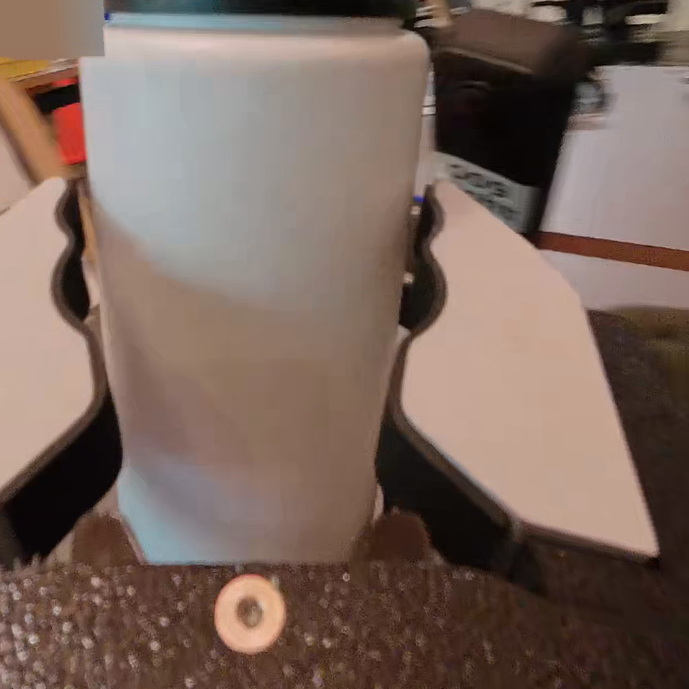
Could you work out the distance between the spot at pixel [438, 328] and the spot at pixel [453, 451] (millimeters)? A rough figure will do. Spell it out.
twenty-one millimetres
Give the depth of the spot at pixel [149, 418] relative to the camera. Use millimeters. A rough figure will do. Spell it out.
one hundred twenty-eight millimetres
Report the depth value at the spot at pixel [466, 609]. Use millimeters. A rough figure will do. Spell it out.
fifty-eight millimetres
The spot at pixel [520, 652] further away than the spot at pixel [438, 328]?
nope
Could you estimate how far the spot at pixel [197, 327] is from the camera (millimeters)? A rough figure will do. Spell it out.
one hundred eleven millimetres
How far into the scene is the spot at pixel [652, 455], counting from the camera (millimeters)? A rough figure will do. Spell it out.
seventy-seven millimetres
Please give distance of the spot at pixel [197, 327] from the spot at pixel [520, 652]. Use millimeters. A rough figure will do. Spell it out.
seventy-six millimetres
